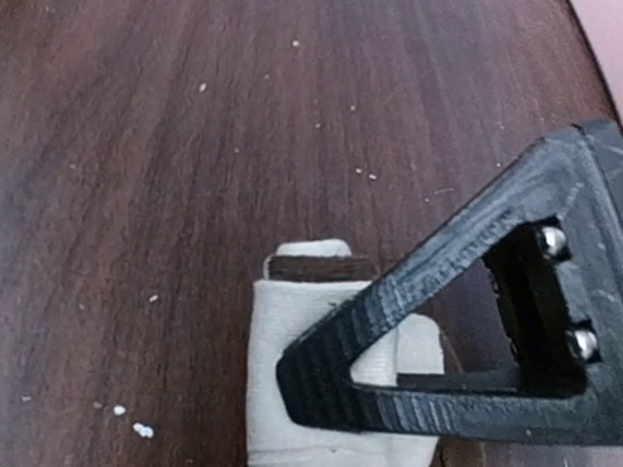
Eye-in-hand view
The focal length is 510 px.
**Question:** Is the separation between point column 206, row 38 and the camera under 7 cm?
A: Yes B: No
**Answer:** B

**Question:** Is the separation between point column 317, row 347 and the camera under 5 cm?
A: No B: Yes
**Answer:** A

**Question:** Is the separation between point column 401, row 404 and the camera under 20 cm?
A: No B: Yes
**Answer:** B

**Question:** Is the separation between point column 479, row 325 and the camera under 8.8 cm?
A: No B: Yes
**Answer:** A

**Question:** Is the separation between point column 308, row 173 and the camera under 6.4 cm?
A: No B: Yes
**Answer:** A

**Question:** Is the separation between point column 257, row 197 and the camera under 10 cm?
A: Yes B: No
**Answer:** B

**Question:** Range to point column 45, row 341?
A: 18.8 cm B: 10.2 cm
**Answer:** B

